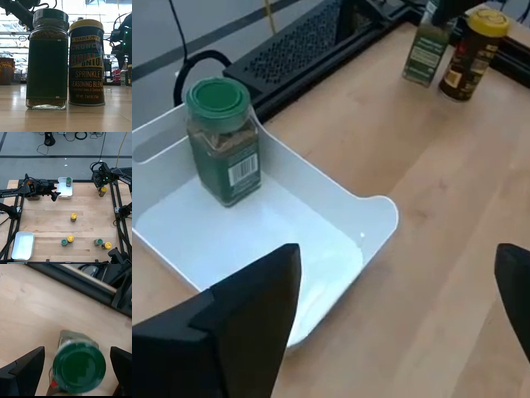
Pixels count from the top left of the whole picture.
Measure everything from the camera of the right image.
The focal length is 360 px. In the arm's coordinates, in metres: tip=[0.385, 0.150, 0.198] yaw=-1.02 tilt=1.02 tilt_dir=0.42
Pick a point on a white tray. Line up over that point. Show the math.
White tray: at (152, 226)
Where the gripper would land: (321, 390)
Gap right in the picture ~ -0.153 m
Gap up in the picture ~ 0.116 m
Picture right, in the arm's axes = (cos(yaw), sin(yaw)) = (cos(-1.02), sin(-1.02)) = (0.523, -0.852)
Picture up, in the arm's axes = (-sin(yaw), cos(yaw)) = (0.852, 0.523)
Move = gap right * picture right + gap up * picture up = -0.153 * (0.523, -0.852) + 0.116 * (0.852, 0.523) = (0.019, 0.191) m
Goal = tip + move = (0.385, 0.150) + (0.019, 0.191) = (0.404, 0.341) m
Length of the move = sqrt(0.019**2 + 0.191**2) = 0.192 m
Lined up before the move (within 0.02 m)? 0.192 >= 0.02, so no
